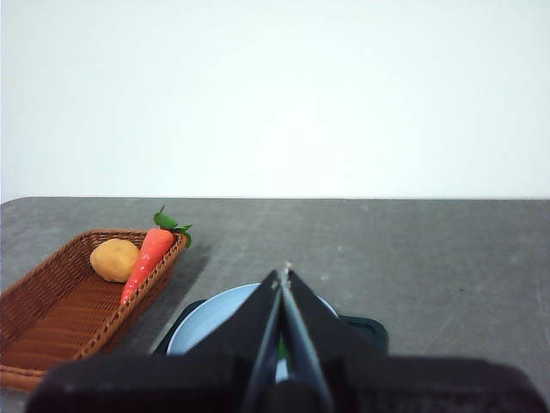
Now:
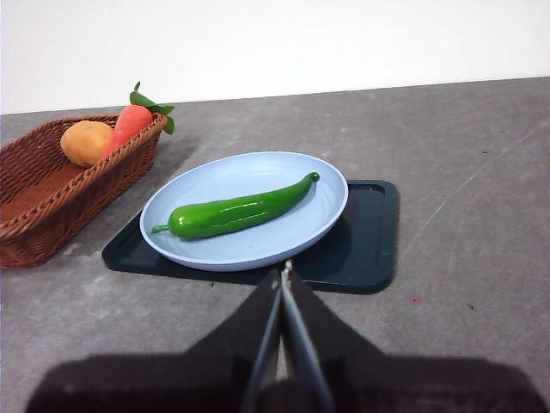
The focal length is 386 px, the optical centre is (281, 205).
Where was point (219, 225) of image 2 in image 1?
hidden
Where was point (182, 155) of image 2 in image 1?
[196, 267]
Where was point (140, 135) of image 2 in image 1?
[164, 261]
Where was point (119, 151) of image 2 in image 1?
[147, 281]
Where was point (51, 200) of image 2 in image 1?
[93, 343]
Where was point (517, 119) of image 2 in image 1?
[491, 251]
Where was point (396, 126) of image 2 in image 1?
[386, 249]
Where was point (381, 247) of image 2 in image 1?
hidden
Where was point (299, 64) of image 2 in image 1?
[301, 174]
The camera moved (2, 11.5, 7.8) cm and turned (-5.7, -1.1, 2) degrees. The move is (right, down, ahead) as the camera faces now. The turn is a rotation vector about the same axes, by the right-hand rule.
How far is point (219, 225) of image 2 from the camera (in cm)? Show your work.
Match in image 1: hidden, so can't triangulate
Depth ~ 35.7 cm
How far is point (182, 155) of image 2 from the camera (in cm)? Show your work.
Match in image 1: (196, 267)
Lens distortion: small
With the camera's turn undone = (196, 267) rotated by (5.7, 1.1, -2) degrees = (206, 231)
Shift in y = 231 - 155 = 76 px
Pixels from centre = 231 - 205 = 26 px
Depth = (focal length * move down - pixels from centre * move ahead) / shift = (386 * 11.5 - 26 * 7.8) / 76 = (4439 - 202.8) / 76 = 4236.2 / 76 = 55.7 cm
